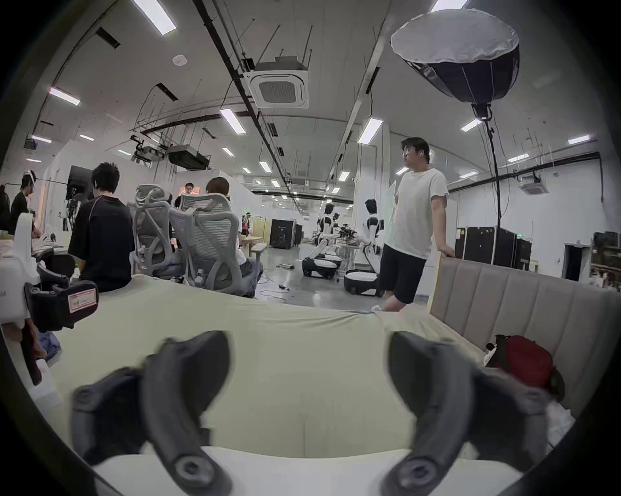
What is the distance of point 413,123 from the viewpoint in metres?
4.435

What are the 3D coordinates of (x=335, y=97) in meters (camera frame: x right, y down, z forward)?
(0.708, -4.304, 4.050)

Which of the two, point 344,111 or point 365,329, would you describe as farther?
point 344,111

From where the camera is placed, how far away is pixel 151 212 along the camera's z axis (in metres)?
1.087

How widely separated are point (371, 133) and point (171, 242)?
4.398m

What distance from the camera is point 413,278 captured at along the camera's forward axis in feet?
3.939

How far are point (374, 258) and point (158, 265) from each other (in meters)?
2.841

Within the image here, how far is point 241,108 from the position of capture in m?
3.886

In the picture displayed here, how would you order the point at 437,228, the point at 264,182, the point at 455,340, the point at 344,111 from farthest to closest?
1. the point at 264,182
2. the point at 344,111
3. the point at 437,228
4. the point at 455,340

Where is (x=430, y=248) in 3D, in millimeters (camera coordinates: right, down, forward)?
(884, -1, 1182)

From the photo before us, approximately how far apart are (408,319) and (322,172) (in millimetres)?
8135

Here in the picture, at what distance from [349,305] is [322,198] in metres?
6.092

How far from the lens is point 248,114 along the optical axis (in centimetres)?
348.3

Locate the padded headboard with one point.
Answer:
(525, 301)

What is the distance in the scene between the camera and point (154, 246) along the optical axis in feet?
3.871

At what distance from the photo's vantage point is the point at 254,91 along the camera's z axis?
91.53 inches

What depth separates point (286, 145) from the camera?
6.793m

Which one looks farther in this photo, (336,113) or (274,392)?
(336,113)
